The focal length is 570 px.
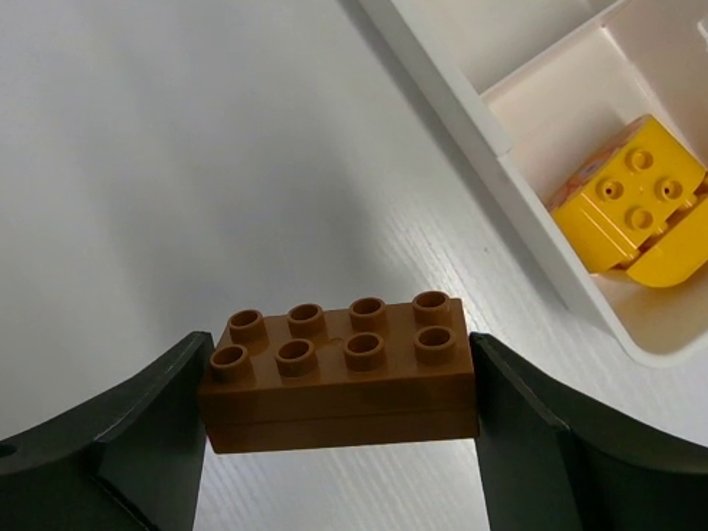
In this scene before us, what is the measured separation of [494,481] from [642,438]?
0.151 ft

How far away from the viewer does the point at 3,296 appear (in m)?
0.259

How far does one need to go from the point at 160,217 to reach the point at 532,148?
171 millimetres

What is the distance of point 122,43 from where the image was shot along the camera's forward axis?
25.5 centimetres

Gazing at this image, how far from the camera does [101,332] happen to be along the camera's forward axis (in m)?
0.259

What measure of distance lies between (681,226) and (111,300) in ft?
0.807

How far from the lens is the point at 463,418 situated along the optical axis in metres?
0.125

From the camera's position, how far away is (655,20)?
0.732 ft

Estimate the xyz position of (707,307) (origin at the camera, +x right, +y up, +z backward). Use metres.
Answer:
(0.132, -0.016, -0.209)

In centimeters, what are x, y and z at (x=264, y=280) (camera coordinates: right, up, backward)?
(-4.0, -0.7, -25.7)

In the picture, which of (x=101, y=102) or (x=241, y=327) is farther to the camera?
(x=101, y=102)

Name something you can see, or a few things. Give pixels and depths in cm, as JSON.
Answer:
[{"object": "yellow legos", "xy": [635, 208], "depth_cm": 21.5}, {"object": "brown lego", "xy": [338, 370], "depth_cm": 12.5}]

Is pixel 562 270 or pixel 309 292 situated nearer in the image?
pixel 562 270

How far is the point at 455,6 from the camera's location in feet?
0.820

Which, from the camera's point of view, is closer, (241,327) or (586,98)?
(241,327)

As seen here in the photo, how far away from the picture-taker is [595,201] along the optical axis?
217 mm

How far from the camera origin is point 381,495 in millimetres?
260

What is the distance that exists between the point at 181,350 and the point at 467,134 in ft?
0.466
